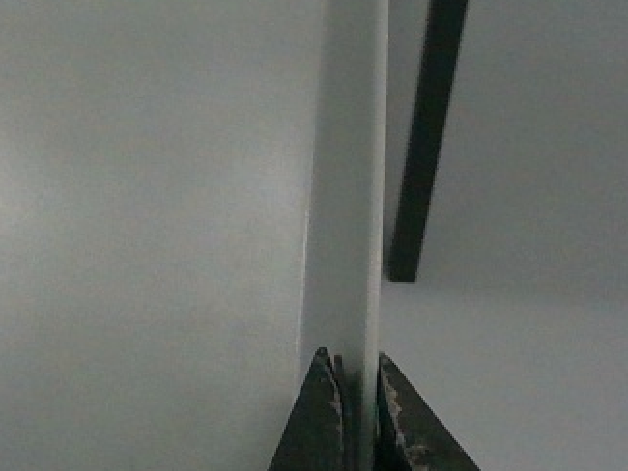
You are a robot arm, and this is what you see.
> Work out how far pixel <60, 375> is from the camera's viewpoint. (Unit: inches) Tell me briefly.
It's about 4.2 in away.
> pixel <308, 392> or pixel <0, 26> nearer to camera
Tell me briefly.
Pixel <308, 392> sits closer.
> Give me the direct distance from pixel <308, 392> to pixel <60, 375>. (Unit: inches) Tell me briefly.
About 1.5 in.
> please estimate depth for pixel <122, 201>
(Unit: inches) Tell me briefly.
Pixel <122, 201> sits about 4.6 in away.
> Seen from the camera, which is farther off, pixel <89, 421> or pixel <296, 58>? Tell me briefly.
Pixel <296, 58> is farther.
